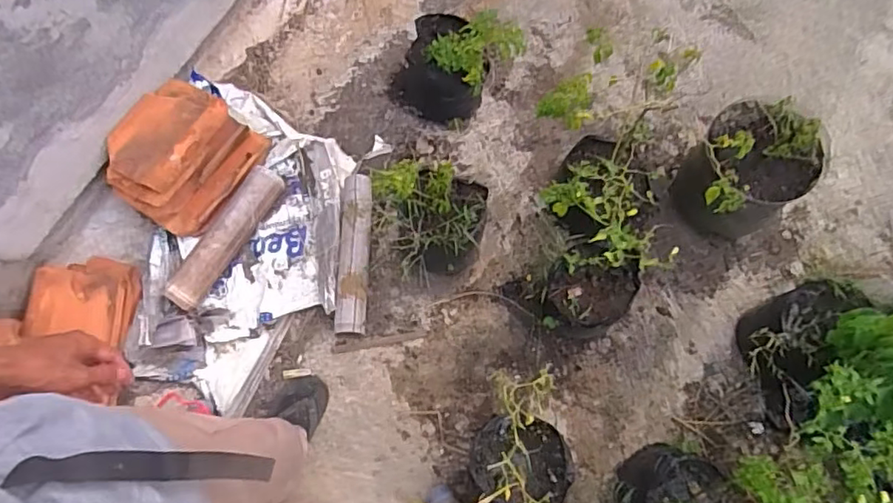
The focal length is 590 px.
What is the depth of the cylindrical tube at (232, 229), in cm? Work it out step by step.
Edge pixels: (273, 172), (174, 304)
Real size ≈ 38.8 cm
Apparent size = √((273 - 174)² + (304 - 172)²) = 165 px
Depth = focal length × real size / apparent size = 590 × 38.8 / 165 = 138.7 cm
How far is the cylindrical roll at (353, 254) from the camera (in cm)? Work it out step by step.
Edge pixels: (359, 174), (349, 333)
Real size ≈ 37.7 cm
Apparent size = √((359 - 349)² + (333 - 174)²) = 159 px
Depth = focal length × real size / apparent size = 590 × 37.7 / 159 = 139.9 cm
